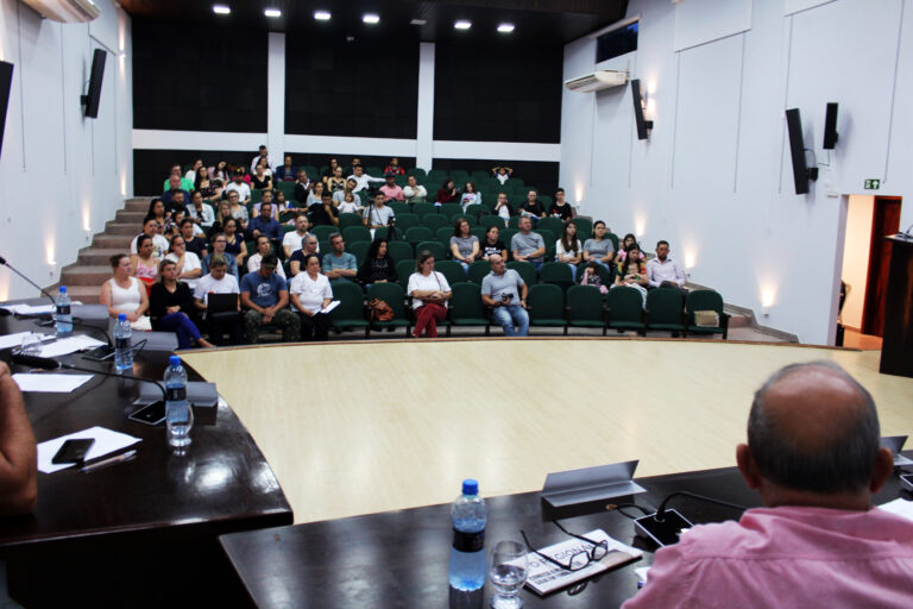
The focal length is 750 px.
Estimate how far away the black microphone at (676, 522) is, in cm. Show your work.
Opposite edges: (634, 525), (745, 508)
Real size across the view ~ 28.7 cm
Size in pixels = sqrt((745 - 634)**2 + (525 - 508)**2) = 112 px
Depth = focal length * real size / size in pixels = 750 * 28.7 / 112 = 192.2 cm
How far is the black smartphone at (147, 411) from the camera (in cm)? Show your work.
Opposite edges: (128, 415), (165, 414)
Real size across the view ~ 13.5 cm
Size in pixels = sqrt((165 - 128)**2 + (415 - 414)**2) = 37 px
Depth = focal length * real size / size in pixels = 750 * 13.5 / 37 = 273.6 cm
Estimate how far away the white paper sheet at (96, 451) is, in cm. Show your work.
Opposite edges: (37, 468), (141, 438)
Real size across the view ~ 34.9 cm
Size in pixels = sqrt((141 - 37)**2 + (468 - 438)**2) = 108 px
Depth = focal length * real size / size in pixels = 750 * 34.9 / 108 = 242.4 cm
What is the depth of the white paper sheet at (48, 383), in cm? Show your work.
Opposite edges: (12, 376), (92, 378)
Real size across the view ~ 32.7 cm
Size in pixels = sqrt((92 - 12)**2 + (378 - 376)**2) = 80 px
Depth = focal length * real size / size in pixels = 750 * 32.7 / 80 = 306.6 cm
